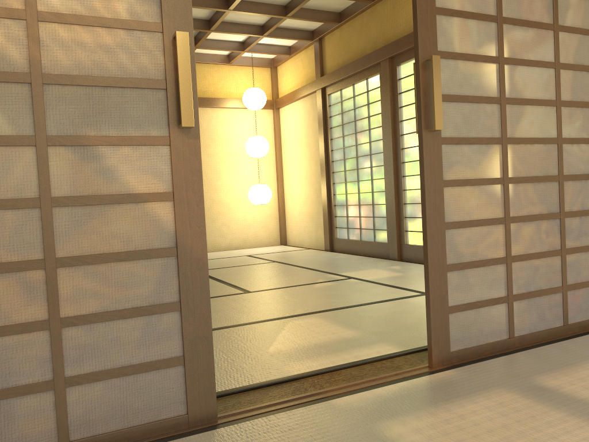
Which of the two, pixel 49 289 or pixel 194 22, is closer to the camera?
pixel 49 289

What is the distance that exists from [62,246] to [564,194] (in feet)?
7.37

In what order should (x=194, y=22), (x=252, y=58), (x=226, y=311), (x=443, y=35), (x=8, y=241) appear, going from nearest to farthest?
1. (x=8, y=241)
2. (x=443, y=35)
3. (x=226, y=311)
4. (x=194, y=22)
5. (x=252, y=58)

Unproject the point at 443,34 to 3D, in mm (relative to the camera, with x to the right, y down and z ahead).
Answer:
(629, -787, 2151)

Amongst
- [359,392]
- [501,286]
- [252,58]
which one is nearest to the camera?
[359,392]

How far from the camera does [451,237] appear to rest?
219cm

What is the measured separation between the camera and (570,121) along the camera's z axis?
2.51 meters

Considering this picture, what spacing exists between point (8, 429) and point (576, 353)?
218 centimetres

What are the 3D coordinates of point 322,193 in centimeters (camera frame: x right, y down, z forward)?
(39, -38, 711)

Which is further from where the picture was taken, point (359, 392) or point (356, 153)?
point (356, 153)

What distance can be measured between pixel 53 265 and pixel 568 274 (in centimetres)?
230

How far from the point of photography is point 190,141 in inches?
66.0

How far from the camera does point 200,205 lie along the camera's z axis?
1695 mm

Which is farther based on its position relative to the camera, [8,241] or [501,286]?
[501,286]

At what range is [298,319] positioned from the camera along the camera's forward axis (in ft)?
10.3

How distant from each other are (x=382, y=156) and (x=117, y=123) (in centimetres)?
463

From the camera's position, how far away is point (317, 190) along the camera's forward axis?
24.0 ft

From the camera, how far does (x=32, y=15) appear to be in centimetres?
147

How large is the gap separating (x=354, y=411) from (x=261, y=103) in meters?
6.30

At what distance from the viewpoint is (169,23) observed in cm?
164

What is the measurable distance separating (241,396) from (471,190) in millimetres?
1297

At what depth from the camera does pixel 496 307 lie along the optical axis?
7.56 feet

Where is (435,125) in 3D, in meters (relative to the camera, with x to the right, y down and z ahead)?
(0.57, -0.39, 2.07)
